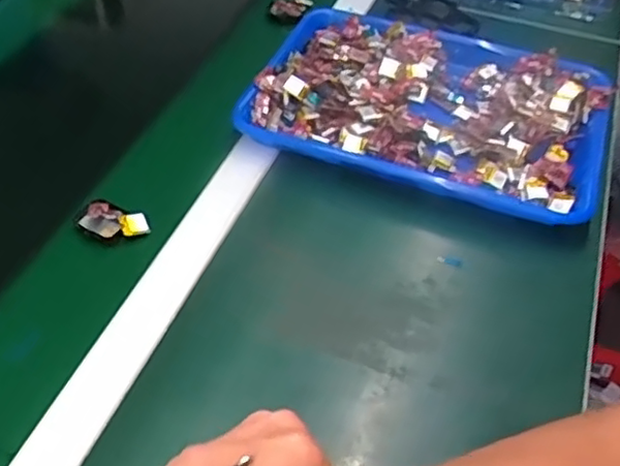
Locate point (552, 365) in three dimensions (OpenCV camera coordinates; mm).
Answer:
(172, 94, 479)

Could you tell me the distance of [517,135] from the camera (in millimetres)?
647

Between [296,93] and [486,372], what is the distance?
0.32 meters

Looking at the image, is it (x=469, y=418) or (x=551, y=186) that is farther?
(x=551, y=186)

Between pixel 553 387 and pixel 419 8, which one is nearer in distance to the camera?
pixel 553 387

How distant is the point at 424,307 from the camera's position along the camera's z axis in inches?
20.36

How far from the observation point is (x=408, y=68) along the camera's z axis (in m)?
0.70

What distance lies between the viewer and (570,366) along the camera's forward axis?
478 millimetres

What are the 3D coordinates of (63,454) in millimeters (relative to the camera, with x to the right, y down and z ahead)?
(-157, 141, 412)

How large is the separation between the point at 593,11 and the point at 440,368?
0.58 meters

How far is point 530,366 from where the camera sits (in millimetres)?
479

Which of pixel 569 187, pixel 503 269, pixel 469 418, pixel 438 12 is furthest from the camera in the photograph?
pixel 438 12

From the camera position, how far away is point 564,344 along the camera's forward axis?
48.6 centimetres

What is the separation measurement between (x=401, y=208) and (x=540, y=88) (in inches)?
8.18

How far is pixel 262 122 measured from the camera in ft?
2.06

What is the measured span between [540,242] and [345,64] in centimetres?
28.0

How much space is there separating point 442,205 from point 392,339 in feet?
0.56

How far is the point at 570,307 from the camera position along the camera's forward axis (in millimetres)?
503

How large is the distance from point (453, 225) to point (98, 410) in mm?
344

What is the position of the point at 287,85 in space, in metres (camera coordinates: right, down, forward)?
(-0.022, -0.141, 0.644)

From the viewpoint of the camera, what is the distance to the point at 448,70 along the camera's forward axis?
71.7 cm

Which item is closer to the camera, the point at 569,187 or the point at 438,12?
the point at 569,187

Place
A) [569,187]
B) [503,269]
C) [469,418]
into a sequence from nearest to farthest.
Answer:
[469,418] < [503,269] < [569,187]
